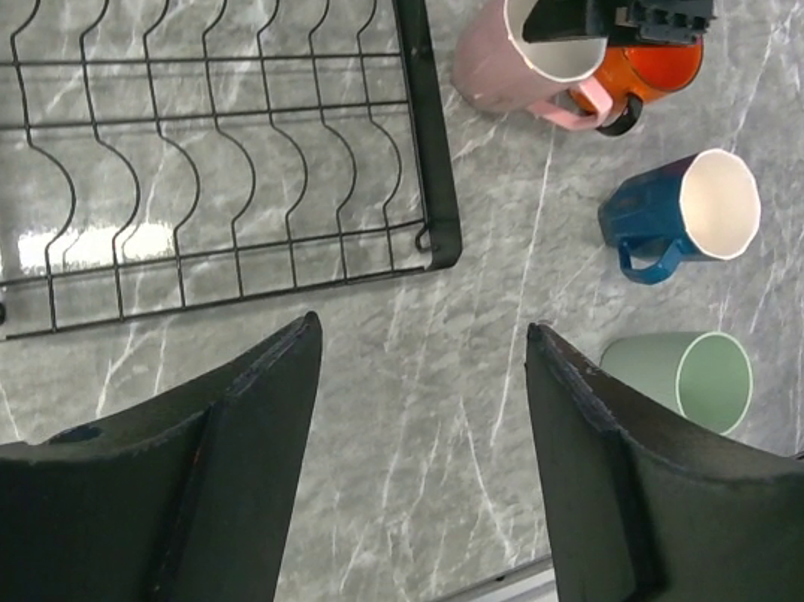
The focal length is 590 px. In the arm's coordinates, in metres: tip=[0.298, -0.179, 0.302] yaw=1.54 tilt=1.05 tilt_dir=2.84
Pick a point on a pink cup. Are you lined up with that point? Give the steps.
Pink cup: at (505, 73)
Where the gripper would land if lowered vertically: (268, 328)
Gap right in the picture ≈ 0.138 m
Gap up in the picture ≈ 0.176 m
Picture right, in the arm's axes = (cos(yaw), sin(yaw)) = (cos(1.54), sin(1.54)) = (0.031, 1.000)
Picture up, in the arm's axes = (-sin(yaw), cos(yaw)) = (-1.000, 0.031)
Move = gap right · picture right + gap up · picture up = 0.138 · (0.031, 1.000) + 0.176 · (-1.000, 0.031) = (-0.172, 0.143) m
Target = tip + move = (0.298, -0.179) + (-0.172, 0.143) = (0.126, -0.036) m
Distance to move = √((-0.172)² + 0.143²) = 0.224 m
Lined up (within 0.02 m)? 0.224 ≥ 0.02, so no
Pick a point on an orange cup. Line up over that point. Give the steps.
Orange cup: at (635, 73)
Where the gripper would land if lowered vertically: (268, 328)
Gap right in the picture ≈ 0.250 m
Gap up in the picture ≈ 0.197 m
Picture right, in the arm's axes = (cos(yaw), sin(yaw)) = (cos(1.54), sin(1.54)) = (0.031, 1.000)
Picture up, in the arm's axes = (-sin(yaw), cos(yaw)) = (-1.000, 0.031)
Move = gap right · picture right + gap up · picture up = 0.250 · (0.031, 1.000) + 0.197 · (-1.000, 0.031) = (-0.189, 0.256) m
Target = tip + move = (0.298, -0.179) + (-0.189, 0.256) = (0.109, 0.077) m
Distance to move = √((-0.189)² + 0.256²) = 0.318 m
Already lined up (within 0.02 m)? 0.318 ≥ 0.02, so no
